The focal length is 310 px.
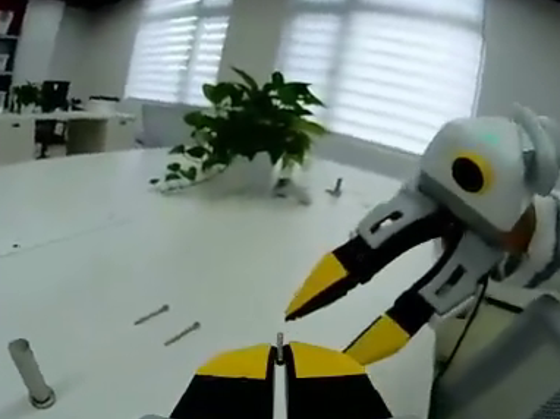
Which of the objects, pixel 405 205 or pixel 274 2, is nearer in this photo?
pixel 405 205

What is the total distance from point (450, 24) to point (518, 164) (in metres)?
2.585

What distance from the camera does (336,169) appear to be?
64.70 inches

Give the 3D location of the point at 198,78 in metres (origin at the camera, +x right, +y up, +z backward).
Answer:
(-0.882, 1.430, -3.100)

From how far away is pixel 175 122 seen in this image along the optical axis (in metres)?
1.439

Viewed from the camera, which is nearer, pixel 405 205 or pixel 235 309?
pixel 405 205

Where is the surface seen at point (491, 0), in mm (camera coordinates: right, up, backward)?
(1684, 1649, -1609)

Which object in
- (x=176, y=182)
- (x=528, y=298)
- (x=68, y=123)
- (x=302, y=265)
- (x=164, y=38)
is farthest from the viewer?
(x=164, y=38)

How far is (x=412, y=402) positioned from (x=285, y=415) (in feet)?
0.454

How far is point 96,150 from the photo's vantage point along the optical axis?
276.4 centimetres

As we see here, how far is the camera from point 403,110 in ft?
7.233

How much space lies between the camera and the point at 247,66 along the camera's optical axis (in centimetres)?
273.9

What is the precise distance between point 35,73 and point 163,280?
524.1cm

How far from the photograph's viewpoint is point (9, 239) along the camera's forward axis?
367 mm

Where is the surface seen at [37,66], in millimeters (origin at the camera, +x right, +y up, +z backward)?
(-3801, 2252, -3389)

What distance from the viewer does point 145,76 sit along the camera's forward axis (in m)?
3.485

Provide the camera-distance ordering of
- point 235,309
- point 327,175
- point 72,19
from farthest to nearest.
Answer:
1. point 72,19
2. point 327,175
3. point 235,309

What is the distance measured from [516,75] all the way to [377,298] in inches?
91.43

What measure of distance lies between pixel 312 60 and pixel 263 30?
0.631 m

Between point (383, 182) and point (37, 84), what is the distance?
3.314m

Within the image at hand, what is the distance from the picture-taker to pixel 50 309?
0.900 feet

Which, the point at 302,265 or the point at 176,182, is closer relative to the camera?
the point at 302,265

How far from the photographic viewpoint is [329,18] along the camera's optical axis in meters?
2.320
